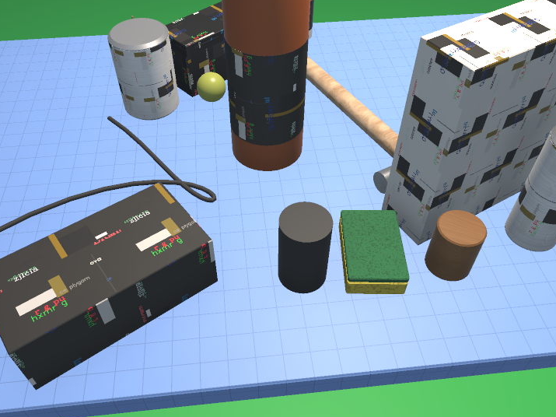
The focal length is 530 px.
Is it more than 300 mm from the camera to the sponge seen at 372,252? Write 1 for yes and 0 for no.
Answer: 1
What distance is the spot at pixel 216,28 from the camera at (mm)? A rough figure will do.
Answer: about 708 mm
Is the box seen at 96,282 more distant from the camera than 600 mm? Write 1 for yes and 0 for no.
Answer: 0
